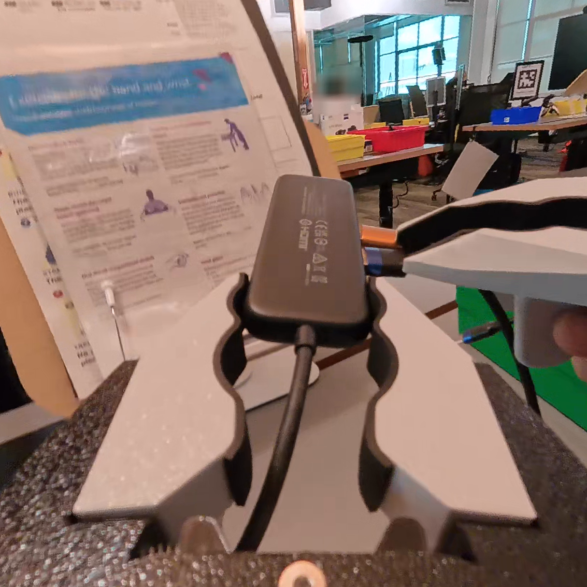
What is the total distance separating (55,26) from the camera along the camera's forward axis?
0.36 m

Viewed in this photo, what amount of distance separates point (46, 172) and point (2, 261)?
81mm

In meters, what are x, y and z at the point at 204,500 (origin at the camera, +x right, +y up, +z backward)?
(-0.015, -0.036, -0.066)

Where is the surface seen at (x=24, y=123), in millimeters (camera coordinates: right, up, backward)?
(-217, 136, -336)

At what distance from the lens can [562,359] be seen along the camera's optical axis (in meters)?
0.15

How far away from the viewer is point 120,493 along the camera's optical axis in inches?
2.51

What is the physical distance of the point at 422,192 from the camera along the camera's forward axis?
15.650ft

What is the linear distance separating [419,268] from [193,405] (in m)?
0.09

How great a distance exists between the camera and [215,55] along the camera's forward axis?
1.339 ft

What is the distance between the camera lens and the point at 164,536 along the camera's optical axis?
0.06 meters

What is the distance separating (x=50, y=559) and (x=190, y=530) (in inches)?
0.78

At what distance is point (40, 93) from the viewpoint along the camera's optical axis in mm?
344

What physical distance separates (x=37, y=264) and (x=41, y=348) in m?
0.07

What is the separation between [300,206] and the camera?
0.17 metres

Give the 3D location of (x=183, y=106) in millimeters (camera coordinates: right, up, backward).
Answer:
(-103, 176, -389)

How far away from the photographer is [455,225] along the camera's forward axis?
0.499 feet
